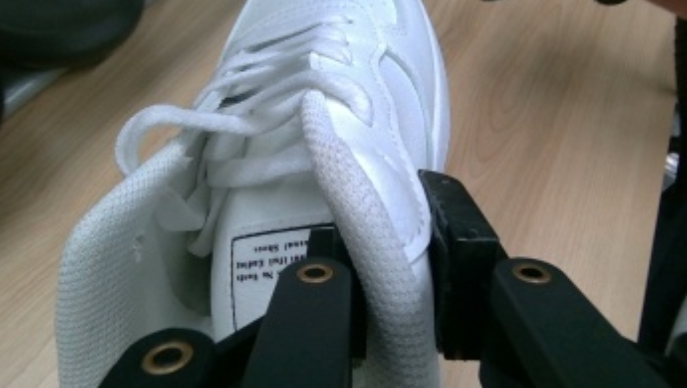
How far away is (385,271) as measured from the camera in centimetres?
7.6

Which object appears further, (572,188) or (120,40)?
(572,188)

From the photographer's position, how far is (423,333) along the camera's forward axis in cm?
7.7

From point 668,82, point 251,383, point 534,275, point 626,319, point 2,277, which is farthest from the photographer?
point 668,82

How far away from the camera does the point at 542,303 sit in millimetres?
66

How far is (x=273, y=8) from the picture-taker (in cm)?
14.8

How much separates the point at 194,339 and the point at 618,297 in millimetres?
270

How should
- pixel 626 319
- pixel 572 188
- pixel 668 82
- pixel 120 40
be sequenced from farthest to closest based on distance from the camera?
pixel 668 82 > pixel 572 188 > pixel 626 319 > pixel 120 40

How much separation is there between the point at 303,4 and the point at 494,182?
0.570 feet

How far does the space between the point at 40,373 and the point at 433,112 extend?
0.600ft

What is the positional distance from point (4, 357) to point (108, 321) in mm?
119

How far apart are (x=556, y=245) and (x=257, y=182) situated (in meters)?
0.215

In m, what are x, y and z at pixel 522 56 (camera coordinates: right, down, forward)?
(0.138, -0.106, 0.330)

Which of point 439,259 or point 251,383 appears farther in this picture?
point 439,259

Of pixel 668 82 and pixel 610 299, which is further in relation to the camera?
pixel 668 82

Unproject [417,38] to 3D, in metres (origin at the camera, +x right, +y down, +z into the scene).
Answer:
(0.027, -0.057, 0.160)

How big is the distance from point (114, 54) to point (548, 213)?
274mm

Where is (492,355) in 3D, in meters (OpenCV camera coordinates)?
(0.026, 0.028, 0.075)

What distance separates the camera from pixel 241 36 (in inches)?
5.41

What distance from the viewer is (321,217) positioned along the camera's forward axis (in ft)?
0.331

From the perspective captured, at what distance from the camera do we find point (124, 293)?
95 millimetres

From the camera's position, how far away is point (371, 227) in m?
0.078

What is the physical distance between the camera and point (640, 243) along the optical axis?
27.6 cm
